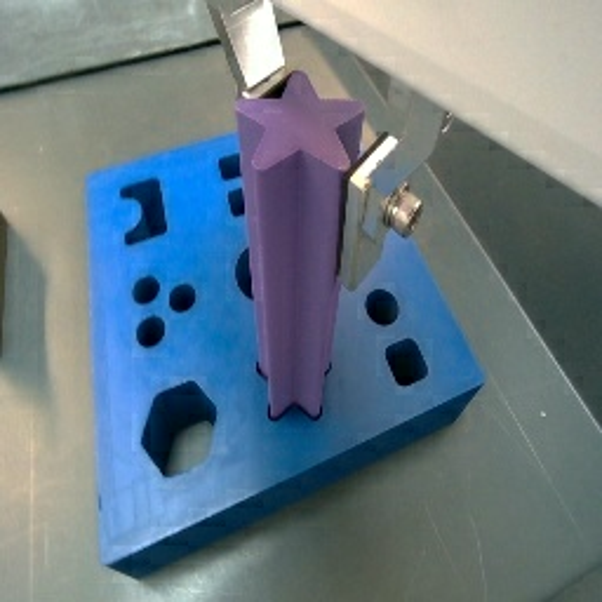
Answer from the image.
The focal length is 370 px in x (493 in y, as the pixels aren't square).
How far away from the viewer does the point at (549, 205) sit (cm)? A rough figure will do. 28 centimetres.
What's the depth to the block @ (224, 377) (cm)? A rough figure will do. 22 centimetres.
Range to the point at (74, 57) (cm)? A rough figure will do. 44 centimetres.
Along the viewing direction, how far away is the point at (255, 344) (cm)? A rough figure will do. 23 centimetres.
Please tell me the depth of the point at (393, 372) as seen from the camera. Give it in cm. A rough figure will do. 26 centimetres.
Less than 9 centimetres from the camera: is that where the point at (182, 495) is? Answer yes or no. No.
